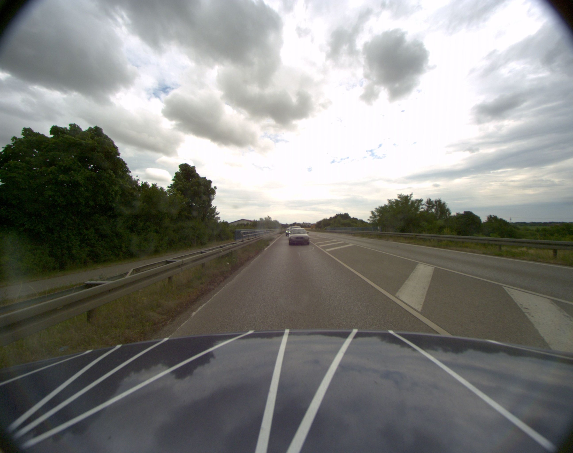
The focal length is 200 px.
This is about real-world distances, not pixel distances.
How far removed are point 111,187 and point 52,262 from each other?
4.15m

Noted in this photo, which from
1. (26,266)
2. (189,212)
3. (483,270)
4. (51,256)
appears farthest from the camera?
(189,212)

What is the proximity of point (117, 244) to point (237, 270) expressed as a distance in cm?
847

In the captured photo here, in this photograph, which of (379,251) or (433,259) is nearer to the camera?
(433,259)

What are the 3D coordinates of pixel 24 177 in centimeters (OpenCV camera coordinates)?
(-1114, -219, 853)

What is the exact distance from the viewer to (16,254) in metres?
8.96

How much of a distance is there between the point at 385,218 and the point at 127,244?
82.1ft

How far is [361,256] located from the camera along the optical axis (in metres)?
10.4

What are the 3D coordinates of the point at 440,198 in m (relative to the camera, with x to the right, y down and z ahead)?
(17.34, -3.41, 22.91)

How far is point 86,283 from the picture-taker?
7.13 metres

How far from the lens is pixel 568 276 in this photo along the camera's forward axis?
5.84 meters

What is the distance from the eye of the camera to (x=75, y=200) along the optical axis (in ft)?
31.3

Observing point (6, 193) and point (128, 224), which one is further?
point (128, 224)

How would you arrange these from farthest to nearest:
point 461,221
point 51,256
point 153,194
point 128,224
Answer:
point 461,221
point 153,194
point 128,224
point 51,256

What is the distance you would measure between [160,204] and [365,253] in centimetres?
1529

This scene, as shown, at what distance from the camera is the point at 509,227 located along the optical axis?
68206 mm

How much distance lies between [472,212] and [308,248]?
256 feet

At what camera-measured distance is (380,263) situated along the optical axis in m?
8.41

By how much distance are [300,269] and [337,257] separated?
350cm

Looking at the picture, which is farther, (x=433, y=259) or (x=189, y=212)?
(x=189, y=212)

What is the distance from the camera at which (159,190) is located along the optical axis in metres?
16.6

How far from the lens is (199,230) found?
1708 centimetres

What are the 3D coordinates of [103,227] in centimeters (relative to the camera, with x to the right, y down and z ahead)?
(-1010, -5, 1104)
